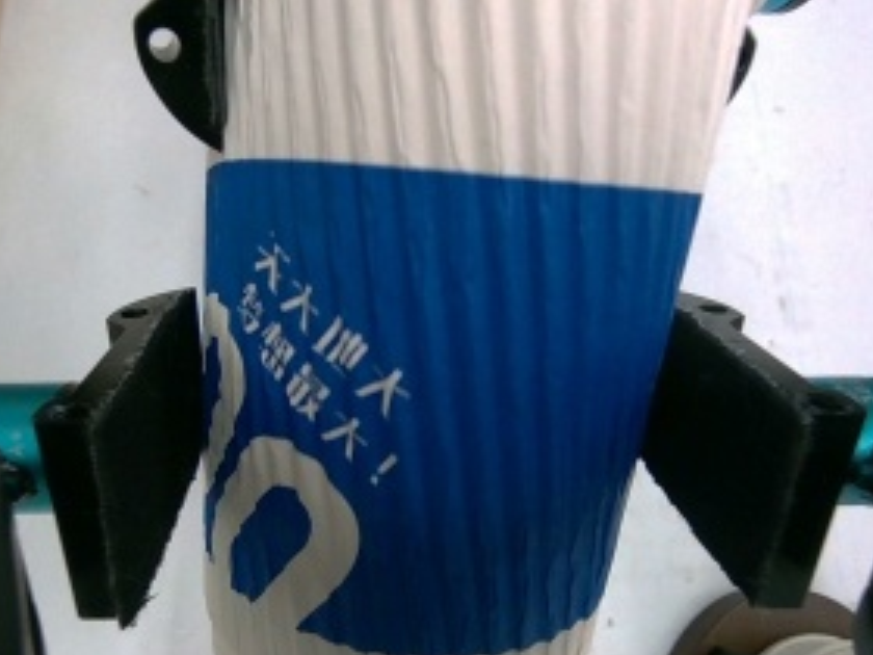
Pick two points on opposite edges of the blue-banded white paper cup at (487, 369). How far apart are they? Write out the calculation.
Real span ≈ 5.6 cm
Endpoints: (207, 369), (656, 369)
Span in pixels = 656 − 207 = 449 px
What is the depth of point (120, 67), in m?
0.214
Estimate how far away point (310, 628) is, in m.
0.101
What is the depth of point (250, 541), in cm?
9.5
